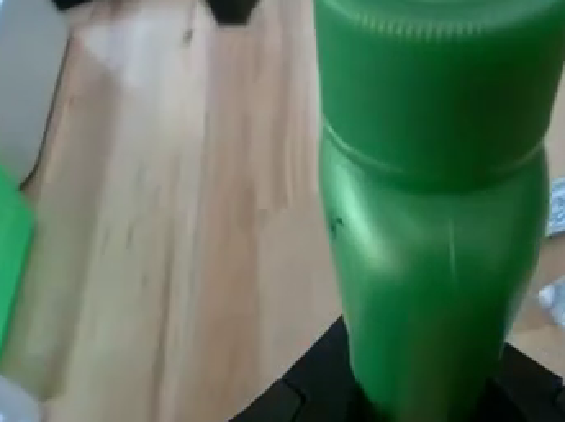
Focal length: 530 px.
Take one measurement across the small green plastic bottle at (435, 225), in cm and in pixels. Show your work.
Real span ≈ 2.1 cm
Edges: (326, 225), (544, 225)
Span in pixels = 544 - 326 = 218 px
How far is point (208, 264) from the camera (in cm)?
24.7
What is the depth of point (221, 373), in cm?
21.5
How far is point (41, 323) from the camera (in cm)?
25.2
